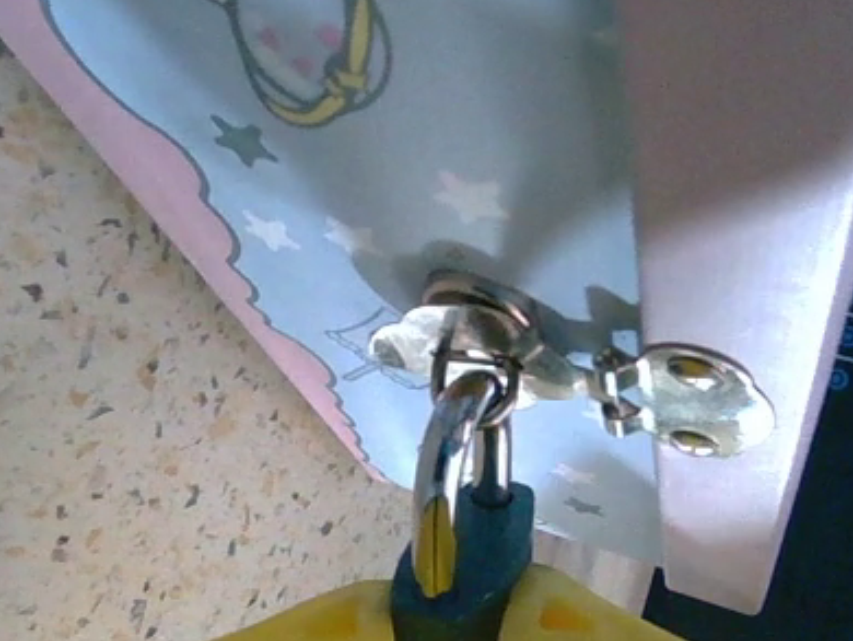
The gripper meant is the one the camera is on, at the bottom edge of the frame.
**whats the distance gripper tips -> the tin box at pixel (456, 51)
Tell me briefly.**
About 2.5 in straight-line.

**How far the fingers are from the padlock at pixel (456, 628)? Tell me briefly.**
My estimate: 0.5 in.

